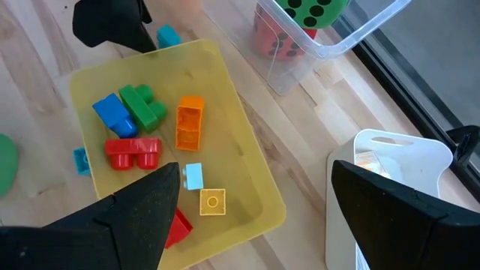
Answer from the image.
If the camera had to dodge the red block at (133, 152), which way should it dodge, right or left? Right.
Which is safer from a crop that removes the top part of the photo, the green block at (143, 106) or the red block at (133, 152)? The red block.
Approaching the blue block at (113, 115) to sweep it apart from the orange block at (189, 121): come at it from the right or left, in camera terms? Right.
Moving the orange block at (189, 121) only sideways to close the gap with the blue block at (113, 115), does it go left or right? Left.
